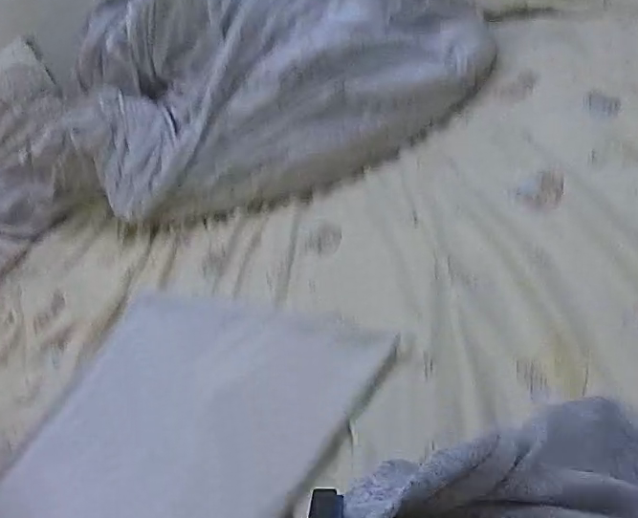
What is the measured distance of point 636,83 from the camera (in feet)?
1.997

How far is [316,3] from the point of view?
0.795m

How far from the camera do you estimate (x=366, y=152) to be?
2.298ft

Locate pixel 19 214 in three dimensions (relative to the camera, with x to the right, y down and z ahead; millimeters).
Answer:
(-557, -100, 1006)

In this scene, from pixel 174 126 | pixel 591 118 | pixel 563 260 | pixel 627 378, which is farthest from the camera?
pixel 174 126

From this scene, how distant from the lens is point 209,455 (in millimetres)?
391

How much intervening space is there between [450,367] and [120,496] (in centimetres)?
25.6

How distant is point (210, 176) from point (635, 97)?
51.8 cm

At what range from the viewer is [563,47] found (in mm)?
771

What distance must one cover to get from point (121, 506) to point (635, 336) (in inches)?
14.66

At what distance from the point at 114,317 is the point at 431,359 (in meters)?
0.382

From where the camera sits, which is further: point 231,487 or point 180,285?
point 180,285

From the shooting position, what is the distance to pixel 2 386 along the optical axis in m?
0.620

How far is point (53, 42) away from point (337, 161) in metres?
0.985

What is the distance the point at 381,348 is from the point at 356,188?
0.300 m

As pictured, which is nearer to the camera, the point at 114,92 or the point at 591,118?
the point at 591,118

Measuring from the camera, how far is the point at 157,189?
2.551ft

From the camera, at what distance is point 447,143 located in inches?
26.23

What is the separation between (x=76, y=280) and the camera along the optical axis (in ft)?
2.547

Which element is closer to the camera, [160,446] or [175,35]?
[160,446]

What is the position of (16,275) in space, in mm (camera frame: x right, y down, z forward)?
(-515, 12, 917)

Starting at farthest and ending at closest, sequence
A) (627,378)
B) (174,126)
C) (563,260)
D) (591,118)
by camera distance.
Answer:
(174,126) → (591,118) → (563,260) → (627,378)

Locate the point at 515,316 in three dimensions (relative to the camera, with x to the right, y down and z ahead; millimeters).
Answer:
(134, 37, 389)
